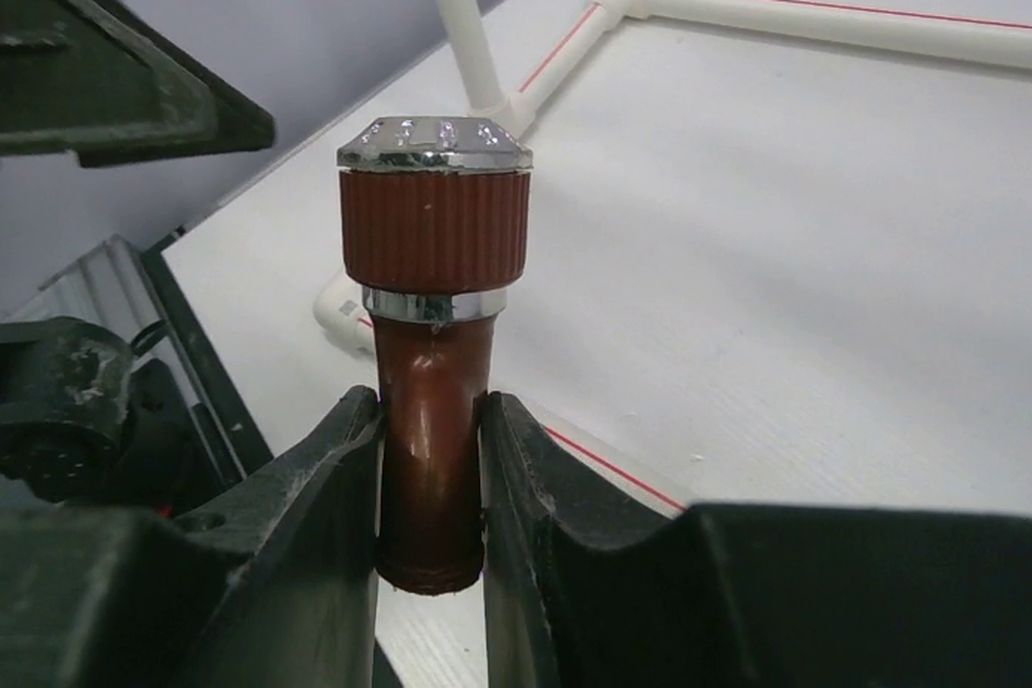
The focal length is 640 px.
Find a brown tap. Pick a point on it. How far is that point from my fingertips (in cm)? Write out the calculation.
Where the fingertips would meet: at (434, 407), depth ≈ 14.9 cm
Brown tap: at (434, 171), depth ≈ 10.7 cm
Ahead = object depth - fingertip depth = 10.7 - 14.9 = -4.2 cm
Right of the fingertips ≈ 0.1 cm
Down from the fingertips ≈ -4.4 cm
Distance = sqrt(ahead^2 + right^2 + down^2) = sqrt((-4.2)^2 + 0.1^2 + (-4.4)^2) = 6.1 cm
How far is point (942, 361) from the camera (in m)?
0.331
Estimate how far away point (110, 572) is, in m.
0.032
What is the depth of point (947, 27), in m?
0.423
